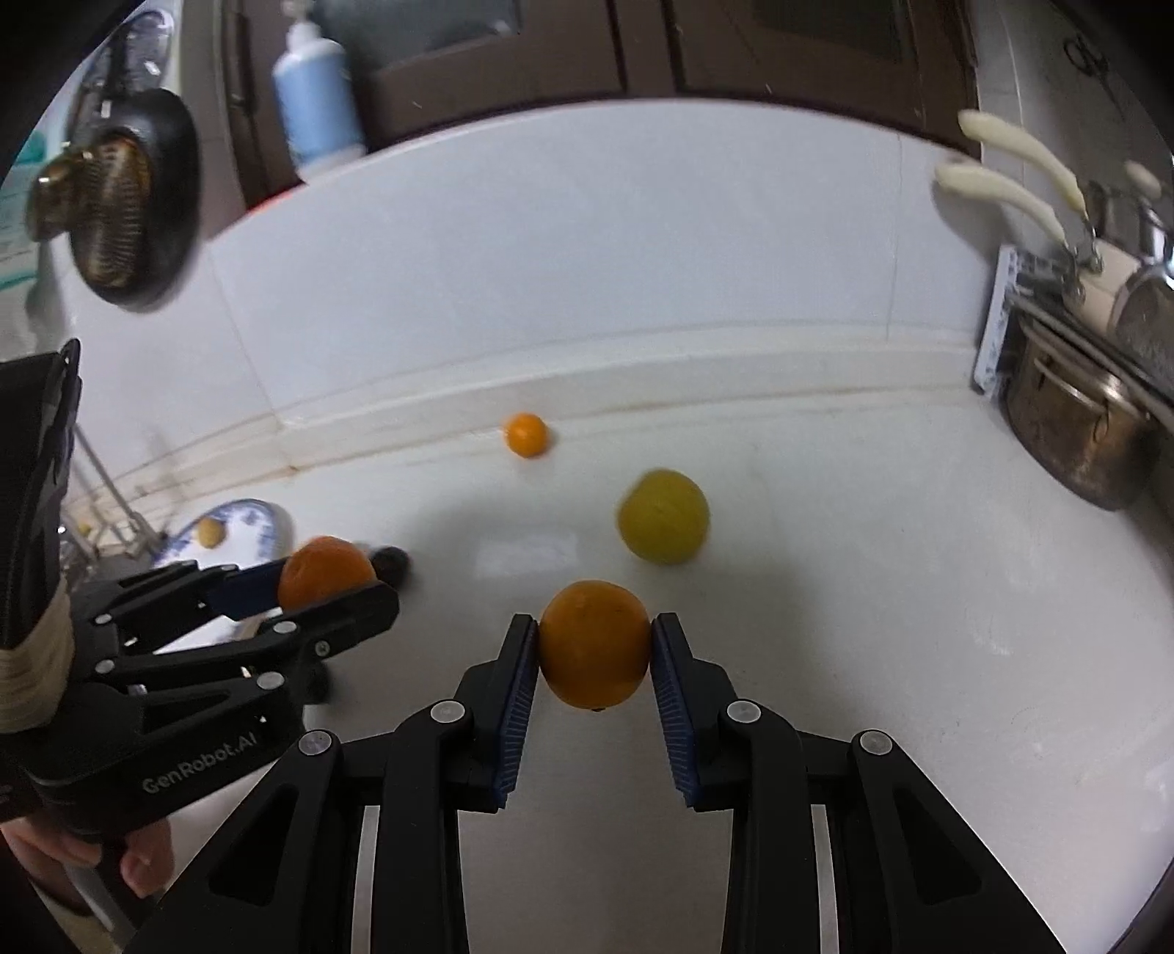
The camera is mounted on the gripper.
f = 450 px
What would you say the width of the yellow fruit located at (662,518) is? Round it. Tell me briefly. The breadth of the yellow fruit located at (662,518) is about 5 centimeters.
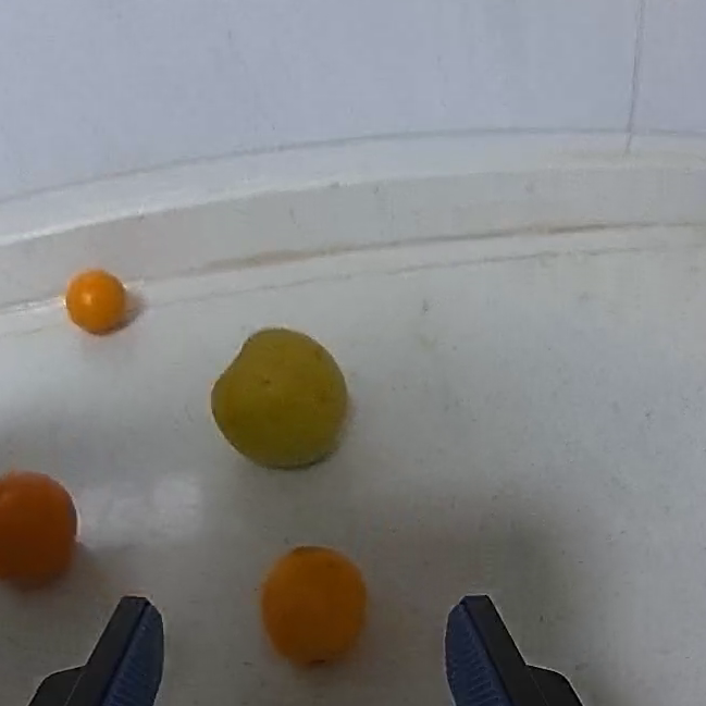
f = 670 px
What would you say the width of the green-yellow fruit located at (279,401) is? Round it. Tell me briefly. The breadth of the green-yellow fruit located at (279,401) is about 5 centimeters.
